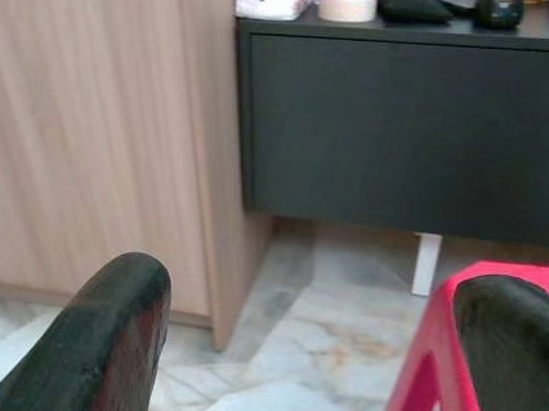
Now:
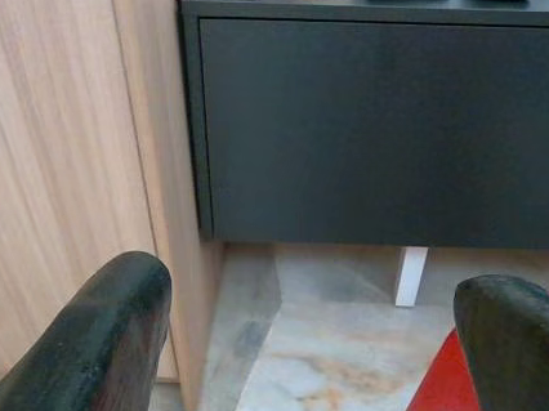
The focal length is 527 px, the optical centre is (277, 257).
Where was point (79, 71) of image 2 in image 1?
[156, 64]
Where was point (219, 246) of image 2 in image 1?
[266, 227]
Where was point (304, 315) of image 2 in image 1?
[330, 291]
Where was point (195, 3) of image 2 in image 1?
[248, 23]
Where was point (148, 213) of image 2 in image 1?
[197, 173]
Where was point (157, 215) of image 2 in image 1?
[203, 175]
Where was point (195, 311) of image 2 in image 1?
[232, 266]
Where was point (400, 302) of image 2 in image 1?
[415, 290]
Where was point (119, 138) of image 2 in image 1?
[179, 114]
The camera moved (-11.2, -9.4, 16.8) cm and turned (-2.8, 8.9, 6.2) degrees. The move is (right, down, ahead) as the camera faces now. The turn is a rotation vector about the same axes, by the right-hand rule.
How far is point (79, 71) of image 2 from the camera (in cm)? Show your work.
In image 1: (156, 64)
Lens distortion: small
Corrected for the turn = (156, 64) rotated by (2.8, -8.9, -6.2) degrees = (39, 43)
Parallax in x = 39 − 79 = -40 px
Pixels from centre = 39 − 277 = -238 px
Depth = (focal length × move right − pixels from centre × move ahead) ÷ parallax = (527 × (-11.2) − (-238) × 16.8) ÷ (-40) = (-5902.4 − (-3998.4)) ÷ (-40) = -1904 ÷ (-40) = 47.6 cm
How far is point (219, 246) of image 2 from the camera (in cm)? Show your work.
In image 1: (266, 227)
Lens distortion: small
Corrected for the turn = (266, 227) rotated by (2.8, -8.9, -6.2) degrees = (178, 206)
Parallax in x = 178 − 219 = -41 px
Pixels from centre = 178 − 277 = -99 px
Depth = (focal length × move right − pixels from centre × move ahead) ÷ parallax = (527 × (-11.2) − (-99) × 16.8) ÷ (-41) = (-5902.4 − (-1663.2)) ÷ (-41) = -4239.2 ÷ (-41) = 103.4 cm
